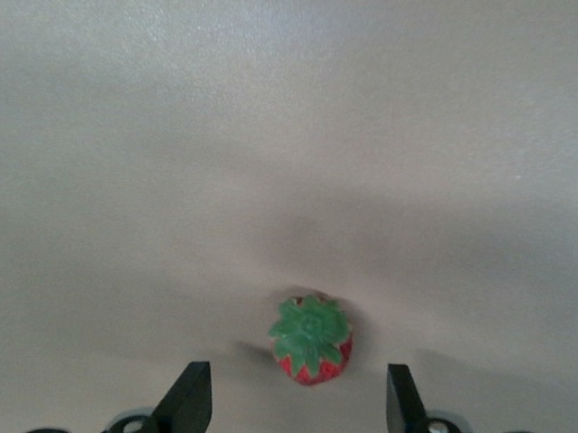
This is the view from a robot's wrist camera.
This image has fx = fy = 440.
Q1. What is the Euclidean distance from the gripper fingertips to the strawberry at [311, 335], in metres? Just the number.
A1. 0.023

